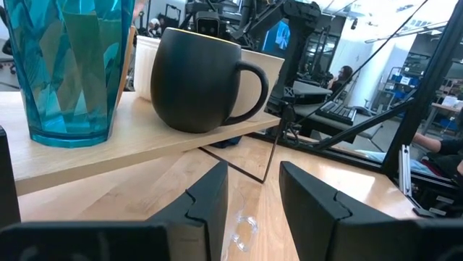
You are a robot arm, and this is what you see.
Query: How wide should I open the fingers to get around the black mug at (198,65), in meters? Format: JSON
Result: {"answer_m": 0.129}
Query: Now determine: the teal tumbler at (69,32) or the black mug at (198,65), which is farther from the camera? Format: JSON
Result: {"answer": "black mug"}
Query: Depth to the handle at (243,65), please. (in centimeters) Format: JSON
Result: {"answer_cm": 25.8}
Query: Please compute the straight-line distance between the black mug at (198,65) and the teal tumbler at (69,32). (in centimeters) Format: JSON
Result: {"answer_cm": 10.7}
